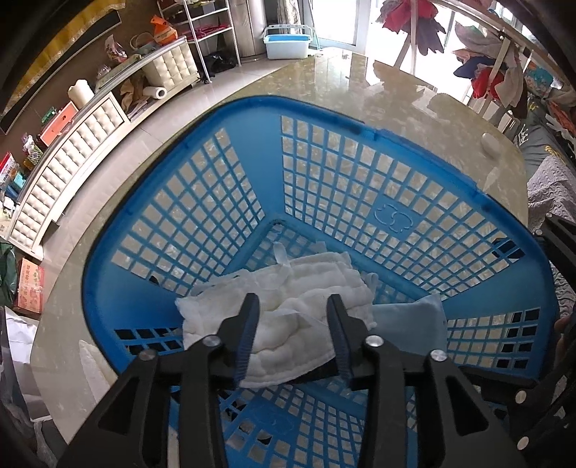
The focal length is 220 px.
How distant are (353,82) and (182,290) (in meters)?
0.464

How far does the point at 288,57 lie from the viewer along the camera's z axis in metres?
1.237

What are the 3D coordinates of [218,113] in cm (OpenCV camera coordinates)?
(-4.7, -8.2, 11.9)

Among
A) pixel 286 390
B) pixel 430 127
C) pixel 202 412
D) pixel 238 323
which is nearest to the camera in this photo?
pixel 202 412

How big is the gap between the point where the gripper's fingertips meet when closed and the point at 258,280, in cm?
5.8

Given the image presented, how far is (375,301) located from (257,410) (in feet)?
0.469

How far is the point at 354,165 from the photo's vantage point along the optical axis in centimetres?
13.1

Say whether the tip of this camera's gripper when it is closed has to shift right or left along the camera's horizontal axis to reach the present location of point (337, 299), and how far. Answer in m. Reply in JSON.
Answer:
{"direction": "right", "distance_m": 0.024}

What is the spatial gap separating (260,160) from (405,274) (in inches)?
6.41

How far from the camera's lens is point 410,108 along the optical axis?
31.7cm

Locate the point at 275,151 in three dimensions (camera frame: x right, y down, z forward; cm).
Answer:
(-1.2, -6.7, 15.7)

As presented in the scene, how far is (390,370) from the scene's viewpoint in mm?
58

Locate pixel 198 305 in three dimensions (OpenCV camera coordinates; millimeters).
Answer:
(-70, 48, 152)

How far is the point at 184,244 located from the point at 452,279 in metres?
0.215

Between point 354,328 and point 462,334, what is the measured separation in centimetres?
14.9

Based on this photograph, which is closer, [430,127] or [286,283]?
[286,283]

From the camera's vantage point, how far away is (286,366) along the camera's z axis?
139mm

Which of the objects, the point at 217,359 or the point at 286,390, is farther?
the point at 286,390

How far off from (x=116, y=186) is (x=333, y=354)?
125.8 cm

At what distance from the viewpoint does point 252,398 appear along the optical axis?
0.116 metres

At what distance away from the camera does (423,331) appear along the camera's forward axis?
15.7cm

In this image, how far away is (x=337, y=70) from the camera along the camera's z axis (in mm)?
377

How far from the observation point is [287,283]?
183 millimetres

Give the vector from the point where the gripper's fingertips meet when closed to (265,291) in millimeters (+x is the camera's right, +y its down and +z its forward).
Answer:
(-20, 6, 44)

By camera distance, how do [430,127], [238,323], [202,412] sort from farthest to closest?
[430,127], [238,323], [202,412]

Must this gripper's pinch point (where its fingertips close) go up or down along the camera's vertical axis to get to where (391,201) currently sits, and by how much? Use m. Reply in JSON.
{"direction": "up", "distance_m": 0.061}
